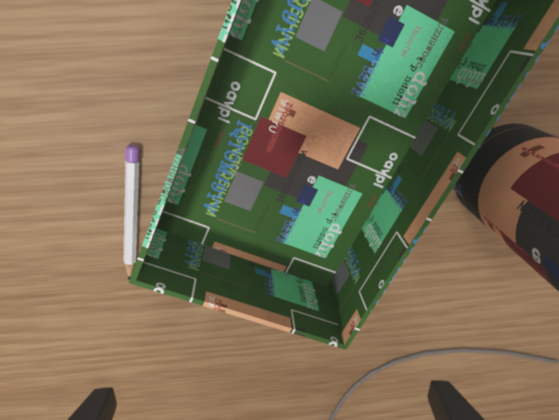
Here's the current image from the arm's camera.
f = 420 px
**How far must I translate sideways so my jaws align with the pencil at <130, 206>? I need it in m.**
0.090 m to the left

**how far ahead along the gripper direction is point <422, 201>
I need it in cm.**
12.3 cm

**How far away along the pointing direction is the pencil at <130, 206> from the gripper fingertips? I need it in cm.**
15.7 cm

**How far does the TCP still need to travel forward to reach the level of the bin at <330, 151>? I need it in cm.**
16.9 cm

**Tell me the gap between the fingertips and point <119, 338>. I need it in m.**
0.238 m

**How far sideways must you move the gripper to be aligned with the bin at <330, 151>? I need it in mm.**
38 mm to the right

